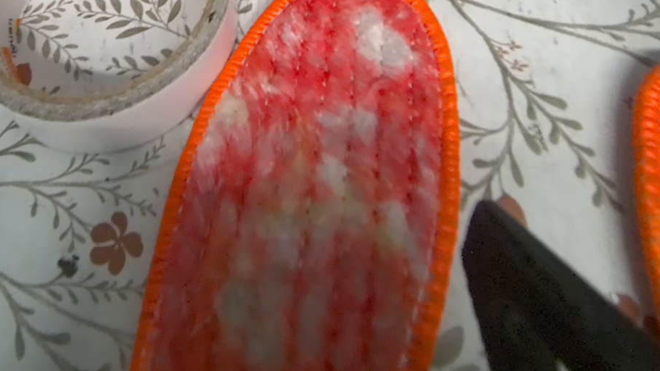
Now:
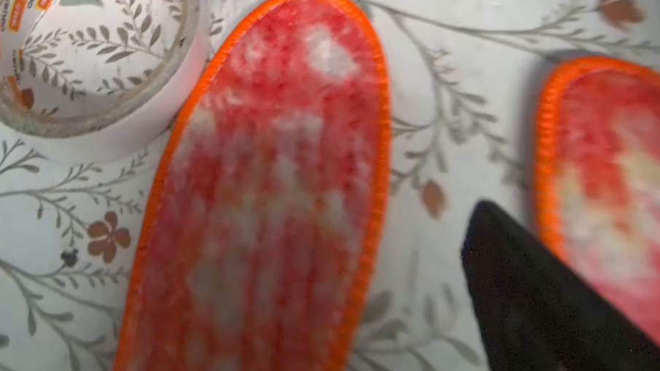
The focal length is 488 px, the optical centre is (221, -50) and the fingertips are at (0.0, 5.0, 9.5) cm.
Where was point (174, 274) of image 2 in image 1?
[198, 295]
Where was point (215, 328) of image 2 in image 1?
[250, 365]
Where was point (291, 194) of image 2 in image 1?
[340, 203]
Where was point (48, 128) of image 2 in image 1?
[49, 109]
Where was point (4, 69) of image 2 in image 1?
out of view
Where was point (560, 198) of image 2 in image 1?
out of view
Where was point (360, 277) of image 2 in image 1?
[429, 309]
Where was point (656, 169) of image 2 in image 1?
out of view
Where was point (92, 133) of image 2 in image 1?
[101, 118]
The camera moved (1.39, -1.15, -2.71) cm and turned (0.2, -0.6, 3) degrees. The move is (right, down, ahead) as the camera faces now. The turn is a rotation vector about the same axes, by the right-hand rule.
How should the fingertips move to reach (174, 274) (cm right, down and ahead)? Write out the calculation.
Same point in image 1: (198, 295)
Lens distortion: small
Without the rotation = (198, 295) rotated by (-0.2, 0.6, -3) degrees = (221, 298)
Shift in x = 221 − 174 = 47 px
Pixels from centre = 221 − 221 = 0 px
Depth = (focal length × move right − pixels from centre × move ahead) / shift = (488 × 1.39 − 0 × (-2.71)) / 47 = (678.32 − 0) / 47 = 678.32 / 47 = 14.4 cm
Right of the camera ≈ -1.4 cm
Down from the camera ≈ 9.0 cm
From the fingertips = (right, down, depth) − fingertips = (-1.4, 9.0, 14.4) − (0.0, 5.0, 9.5) = (-1.4, 4.0, 4.9) cm
Between the fingers? no
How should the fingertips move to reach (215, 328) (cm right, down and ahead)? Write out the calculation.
Same point in image 1: (250, 365)
Lens distortion: small
Without the rotation = (250, 365) rotated by (-0.2, 0.6, -3) degrees = (277, 366)
Shift in x = 277 − 215 = 62 px
Pixels from centre = 277 − 221 = 56 px
Depth = (focal length × move right − pixels from centre × move ahead) / shift = (488 × 1.39 − 56 × (-2.71)) / 62 = (678.32 − (-151.76)) / 62 = 830.08 / 62 = 13.4 cm
Right of the camera ≈ -0.2 cm
Down from the camera ≈ 9.7 cm
From the fingertips = (right, down, depth) − fingertips = (-0.2, 9.7, 13.4) − (0.0, 5.0, 9.5) = (-0.2, 4.7, 3.9) cm
Between the fingers? no
